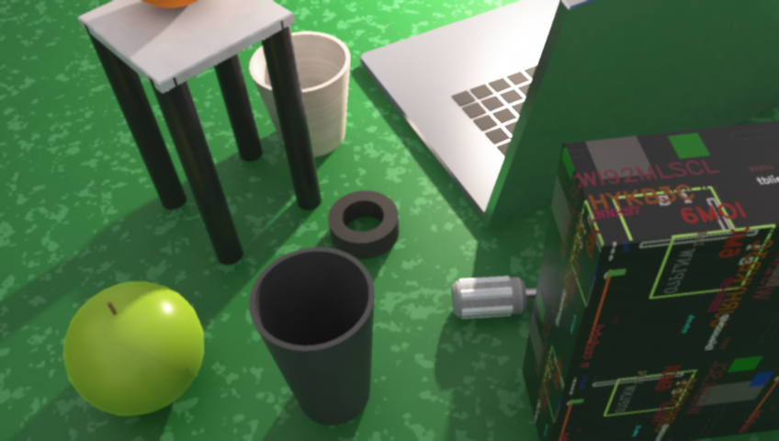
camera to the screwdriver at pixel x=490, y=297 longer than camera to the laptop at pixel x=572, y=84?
Yes
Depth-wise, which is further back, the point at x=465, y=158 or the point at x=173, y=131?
point at x=465, y=158
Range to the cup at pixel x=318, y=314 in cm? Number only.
44.0
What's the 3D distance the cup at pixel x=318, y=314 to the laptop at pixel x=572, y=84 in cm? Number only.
20.6
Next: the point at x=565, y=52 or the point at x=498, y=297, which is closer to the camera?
point at x=565, y=52
